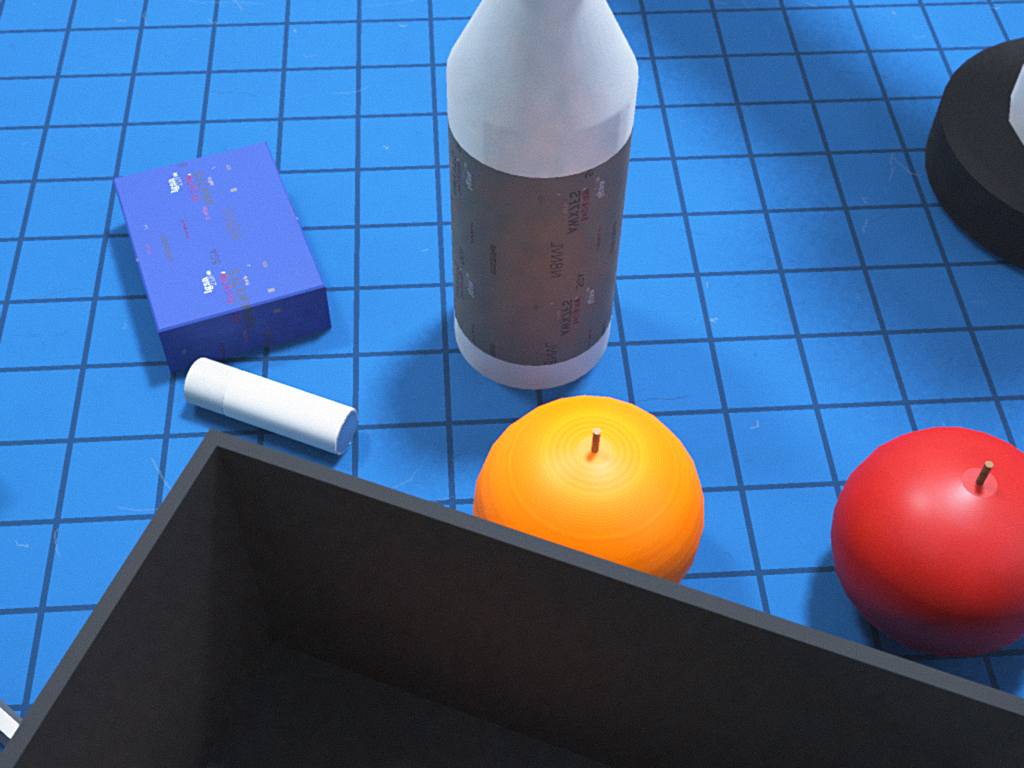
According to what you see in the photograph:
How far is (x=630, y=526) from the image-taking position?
40.4 cm

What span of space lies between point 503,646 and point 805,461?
16.9 centimetres

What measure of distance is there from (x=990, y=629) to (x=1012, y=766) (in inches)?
3.34

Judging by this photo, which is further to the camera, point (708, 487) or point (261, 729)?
point (708, 487)

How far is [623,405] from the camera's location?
0.43m

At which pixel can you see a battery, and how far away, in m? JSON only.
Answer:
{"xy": [270, 405], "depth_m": 0.489}

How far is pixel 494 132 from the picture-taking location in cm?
41.7

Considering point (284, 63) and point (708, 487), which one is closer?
point (708, 487)

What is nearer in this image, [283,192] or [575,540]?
[575,540]

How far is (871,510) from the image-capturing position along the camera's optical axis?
16.42 inches

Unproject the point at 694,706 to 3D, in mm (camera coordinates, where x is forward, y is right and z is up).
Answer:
(366, 51, -90)

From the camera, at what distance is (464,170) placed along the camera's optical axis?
442 mm

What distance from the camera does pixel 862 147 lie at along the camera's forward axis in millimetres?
606

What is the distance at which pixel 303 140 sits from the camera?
603 millimetres

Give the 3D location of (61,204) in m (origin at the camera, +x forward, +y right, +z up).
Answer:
(0.576, -0.198, 0.079)

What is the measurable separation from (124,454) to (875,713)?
0.967ft

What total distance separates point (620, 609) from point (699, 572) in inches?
5.25

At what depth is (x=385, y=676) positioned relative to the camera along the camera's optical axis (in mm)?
431
